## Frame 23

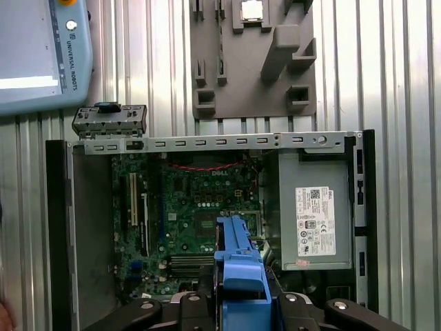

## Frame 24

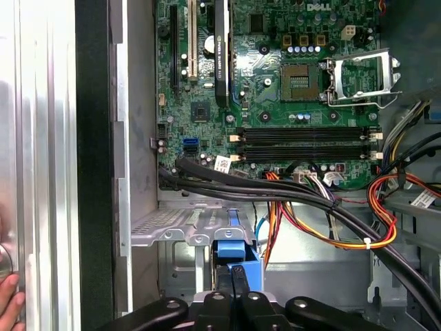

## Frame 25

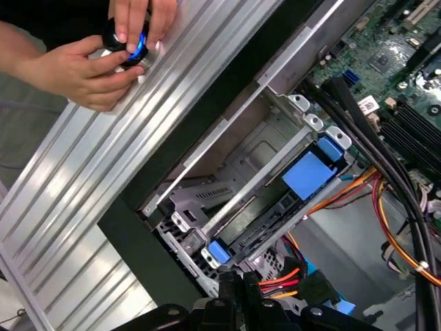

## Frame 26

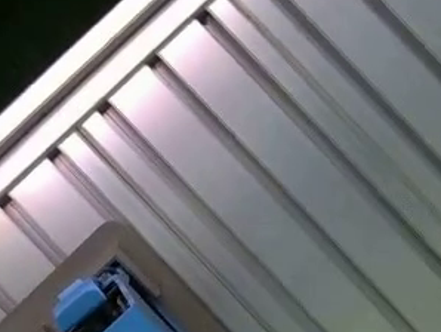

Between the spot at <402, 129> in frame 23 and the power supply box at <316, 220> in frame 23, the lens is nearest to the power supply box at <316, 220> in frame 23.
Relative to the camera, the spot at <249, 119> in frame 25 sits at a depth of 295 mm.
